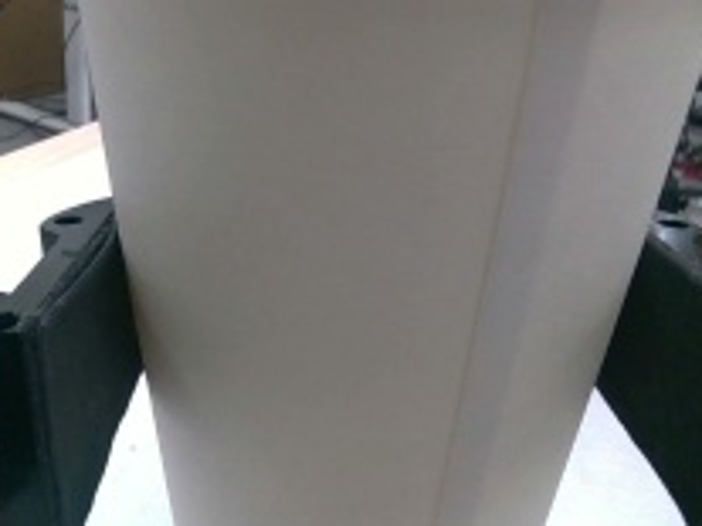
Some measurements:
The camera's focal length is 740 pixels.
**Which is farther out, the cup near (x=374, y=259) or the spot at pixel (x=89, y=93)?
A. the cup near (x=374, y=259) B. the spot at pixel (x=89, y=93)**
B.

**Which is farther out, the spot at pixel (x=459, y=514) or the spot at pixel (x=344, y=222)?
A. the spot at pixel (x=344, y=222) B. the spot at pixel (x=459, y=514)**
B.

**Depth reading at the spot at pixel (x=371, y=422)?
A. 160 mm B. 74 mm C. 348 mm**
B.

